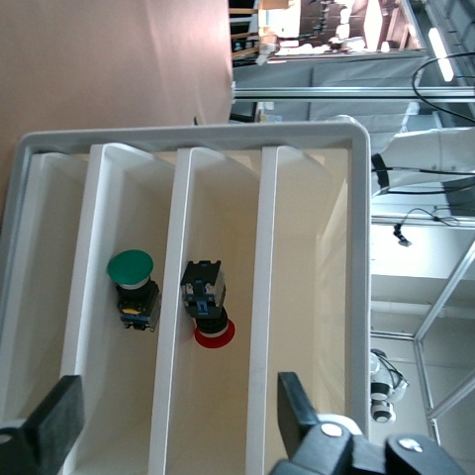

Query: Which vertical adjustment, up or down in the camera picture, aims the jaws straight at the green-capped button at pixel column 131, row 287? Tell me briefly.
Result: Direction: up.
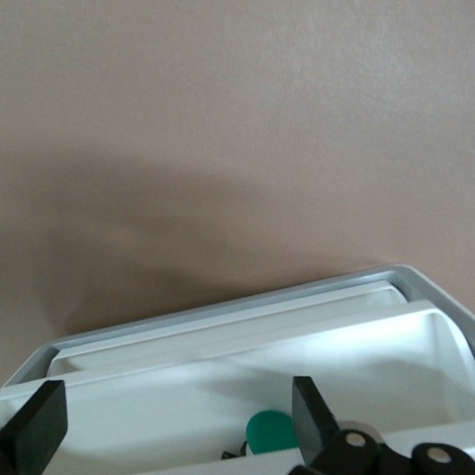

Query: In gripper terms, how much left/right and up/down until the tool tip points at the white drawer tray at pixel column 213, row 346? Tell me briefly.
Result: It needs 1.4 centimeters to the right and 0.3 centimeters up.
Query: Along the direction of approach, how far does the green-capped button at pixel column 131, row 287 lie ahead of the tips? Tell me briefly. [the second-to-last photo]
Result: The green-capped button at pixel column 131, row 287: 15.8 centimeters.
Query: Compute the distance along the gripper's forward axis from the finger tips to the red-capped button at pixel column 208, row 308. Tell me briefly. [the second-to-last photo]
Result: Close to 15.5 centimeters.
